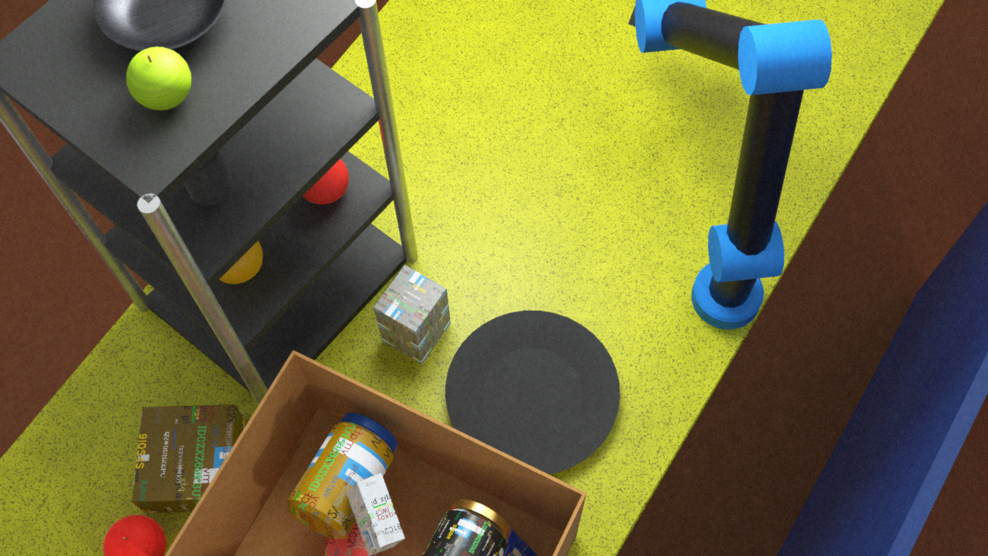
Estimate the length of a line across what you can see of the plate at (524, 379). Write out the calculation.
Real span ≈ 24.2 cm
Opposite edges: (459, 347), (613, 423)
Span in the image = sqrt((613 - 459)^2 + (423 - 347)^2) = 172 px
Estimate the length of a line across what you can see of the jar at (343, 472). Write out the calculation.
Real span ≈ 15.1 cm
Opposite edges: (311, 528), (375, 421)
Span in the image = sqrt((375 - 311)^2 + (528 - 421)^2) = 125 px
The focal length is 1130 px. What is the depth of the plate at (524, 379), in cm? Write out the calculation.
Depth = focal length * real span / span in the image = 1130 * 24.2 / 172 = 159.0 cm
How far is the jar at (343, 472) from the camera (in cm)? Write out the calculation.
Depth = focal length * real span / span in the image = 1130 * 15.1 / 125 = 136.5 cm
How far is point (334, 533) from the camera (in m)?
1.383
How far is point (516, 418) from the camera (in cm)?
158.7
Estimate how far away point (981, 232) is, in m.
2.103
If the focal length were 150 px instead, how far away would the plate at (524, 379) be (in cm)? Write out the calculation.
Depth = focal length * real span / span in the image = 150 * 24.2 / 172 = 21.1 cm
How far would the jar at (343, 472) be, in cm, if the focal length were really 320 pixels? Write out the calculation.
Depth = focal length * real span / span in the image = 320 * 15.1 / 125 = 38.7 cm
